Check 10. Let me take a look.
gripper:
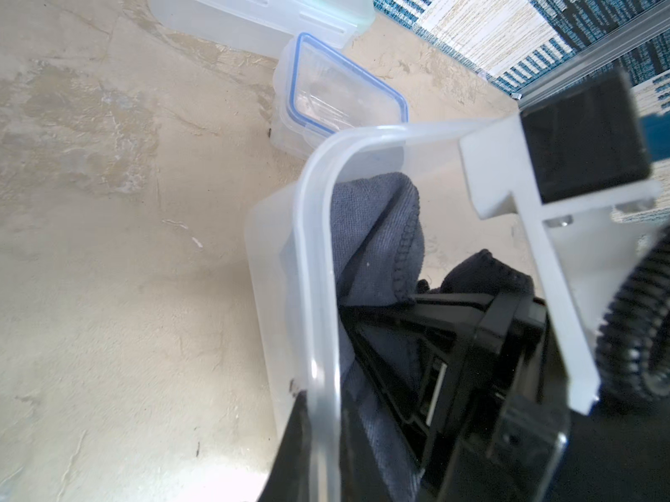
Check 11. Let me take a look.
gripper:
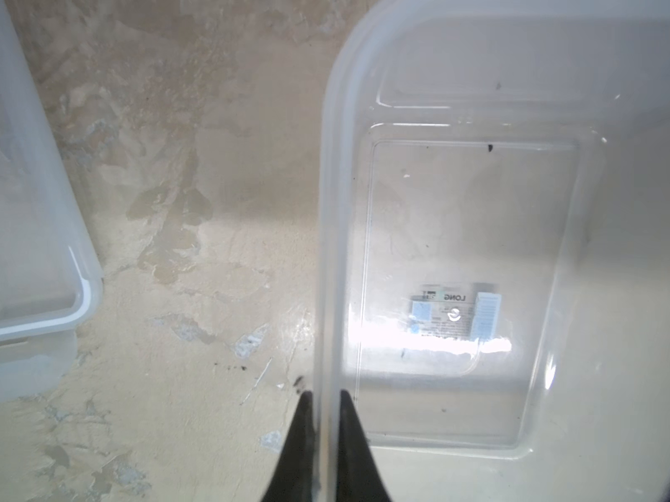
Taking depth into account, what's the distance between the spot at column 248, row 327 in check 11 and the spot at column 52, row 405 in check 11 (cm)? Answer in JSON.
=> {"value_cm": 14.8}
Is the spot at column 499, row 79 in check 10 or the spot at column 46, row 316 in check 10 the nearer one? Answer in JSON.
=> {"value": "spot at column 46, row 316 in check 10"}
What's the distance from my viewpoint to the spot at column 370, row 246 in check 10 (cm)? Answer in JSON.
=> {"value_cm": 14.9}
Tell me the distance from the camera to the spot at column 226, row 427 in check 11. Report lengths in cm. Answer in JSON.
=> {"value_cm": 18.7}
